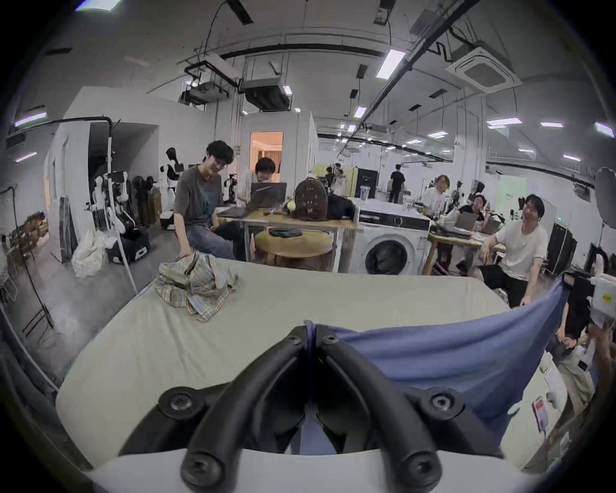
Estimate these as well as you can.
What's the straight distance from point <380, 239> over to point <190, 220>? [centimetres] 145 centimeters
What's the straight distance from point <341, 176> over to point <292, 173>? [centimetres] 159 centimeters
What's the straight distance from point <397, 301> over to point <163, 273>? [centimetres] 102 centimeters
Could you estimate how far point <292, 173> is from the camera? [centimetres] 566 centimeters
How far back from the lens is point <397, 301>? [centimetres] 73 centimeters
Which is at a greater distance from the camera, point <327, 256> or point <163, 273>? point <327, 256>
